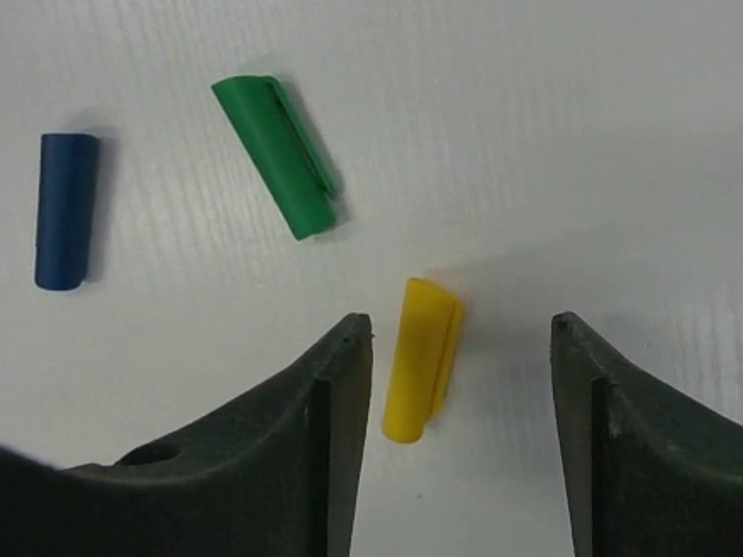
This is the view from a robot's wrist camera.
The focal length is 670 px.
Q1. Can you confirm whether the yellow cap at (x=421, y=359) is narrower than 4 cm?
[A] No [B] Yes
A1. [B] Yes

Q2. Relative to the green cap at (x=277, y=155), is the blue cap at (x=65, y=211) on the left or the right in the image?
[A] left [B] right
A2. [A] left

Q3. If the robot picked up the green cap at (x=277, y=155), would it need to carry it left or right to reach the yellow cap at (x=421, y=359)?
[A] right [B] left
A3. [A] right

